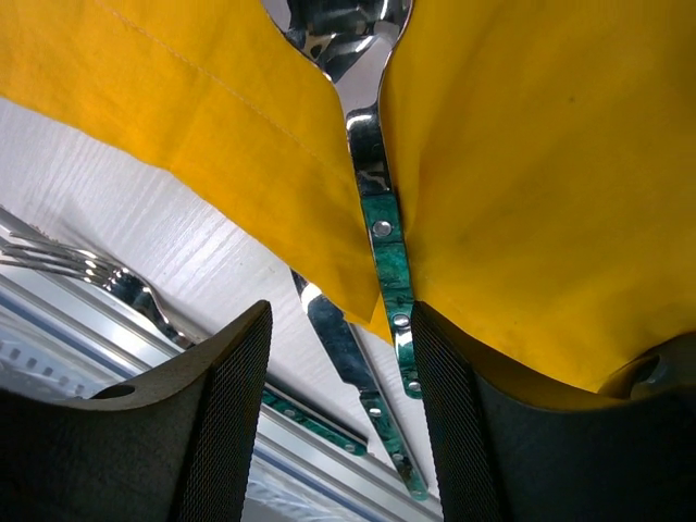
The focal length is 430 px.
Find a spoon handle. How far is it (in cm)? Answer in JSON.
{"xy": [381, 212], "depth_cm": 14.6}
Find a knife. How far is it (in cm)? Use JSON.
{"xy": [337, 336], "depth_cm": 19.7}
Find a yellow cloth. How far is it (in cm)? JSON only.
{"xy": [539, 119], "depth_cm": 12.1}
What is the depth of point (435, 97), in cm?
12.3
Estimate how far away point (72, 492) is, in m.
0.049
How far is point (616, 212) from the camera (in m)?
0.133
